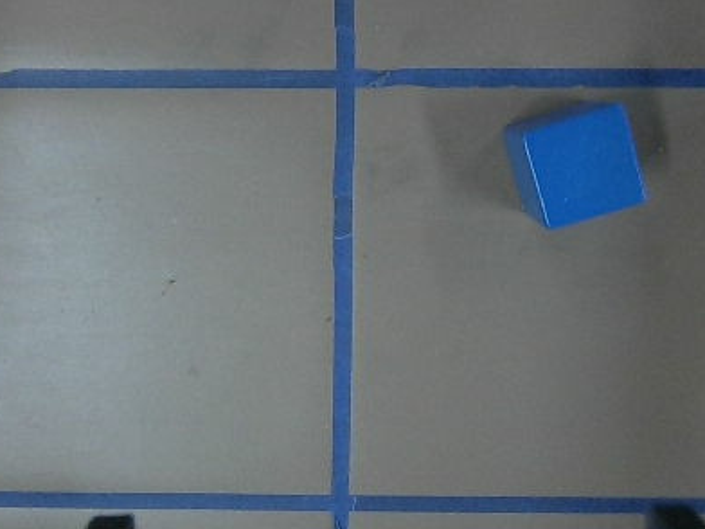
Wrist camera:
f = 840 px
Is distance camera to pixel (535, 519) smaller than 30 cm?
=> No.
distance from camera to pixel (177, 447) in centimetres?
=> 47.8 cm or so.
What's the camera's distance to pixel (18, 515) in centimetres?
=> Looks like 48.6 cm.
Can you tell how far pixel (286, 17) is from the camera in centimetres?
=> Maybe 42.7 cm.
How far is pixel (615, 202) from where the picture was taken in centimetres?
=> The camera is 40.3 cm from pixel (615, 202).
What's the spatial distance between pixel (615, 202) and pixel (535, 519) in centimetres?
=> It comes to 19.8 cm.
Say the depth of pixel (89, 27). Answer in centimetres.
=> The depth is 42.6 cm.
